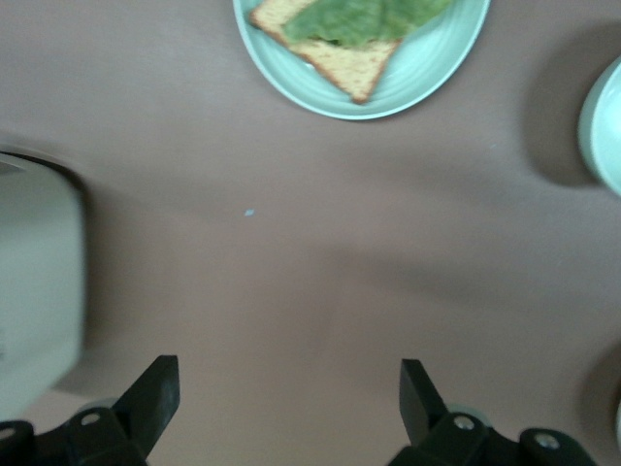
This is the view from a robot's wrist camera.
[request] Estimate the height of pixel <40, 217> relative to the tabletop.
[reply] About 2.5 in.
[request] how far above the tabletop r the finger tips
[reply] About 8.7 in.
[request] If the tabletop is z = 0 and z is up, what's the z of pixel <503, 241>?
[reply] About 0.0 in.
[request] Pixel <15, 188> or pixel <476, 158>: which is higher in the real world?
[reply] Pixel <15, 188>.
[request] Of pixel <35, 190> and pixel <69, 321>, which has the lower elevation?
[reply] Pixel <69, 321>.
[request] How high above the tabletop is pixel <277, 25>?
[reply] About 1.1 in.
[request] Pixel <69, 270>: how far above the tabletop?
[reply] About 1.5 in.
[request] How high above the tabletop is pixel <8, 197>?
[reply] About 3.2 in.
